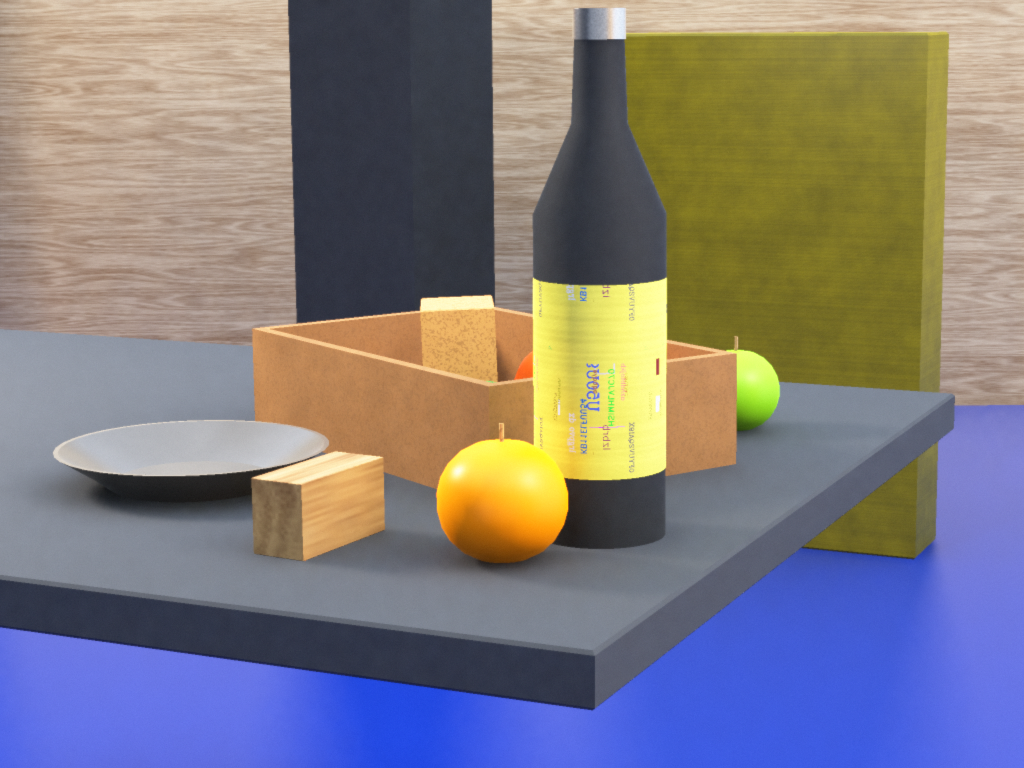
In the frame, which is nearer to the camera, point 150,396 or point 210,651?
point 210,651

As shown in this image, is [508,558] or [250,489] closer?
[508,558]

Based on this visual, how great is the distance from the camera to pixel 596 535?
3.924 feet

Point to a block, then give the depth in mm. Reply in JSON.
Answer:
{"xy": [318, 505], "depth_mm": 1184}

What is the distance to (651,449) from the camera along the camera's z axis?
1200 millimetres

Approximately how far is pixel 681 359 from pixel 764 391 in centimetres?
13.8

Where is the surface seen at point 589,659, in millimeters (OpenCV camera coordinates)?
(37, 131, 1009)

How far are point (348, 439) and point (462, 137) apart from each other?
8.058ft

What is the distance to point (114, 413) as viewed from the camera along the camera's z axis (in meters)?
1.613

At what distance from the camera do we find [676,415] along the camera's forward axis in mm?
1379

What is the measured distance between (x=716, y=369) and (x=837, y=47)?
2228 mm

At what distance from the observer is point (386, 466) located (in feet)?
4.585

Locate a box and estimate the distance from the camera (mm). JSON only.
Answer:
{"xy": [460, 336], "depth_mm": 1417}

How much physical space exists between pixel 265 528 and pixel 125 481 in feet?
0.497

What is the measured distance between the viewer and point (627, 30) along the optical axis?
15.775 feet

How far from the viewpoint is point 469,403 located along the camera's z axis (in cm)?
130.8

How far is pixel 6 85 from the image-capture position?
4.798 m

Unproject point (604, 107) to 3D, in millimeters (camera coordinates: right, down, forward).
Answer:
(51, -153, 1176)

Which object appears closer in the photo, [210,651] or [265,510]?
[210,651]
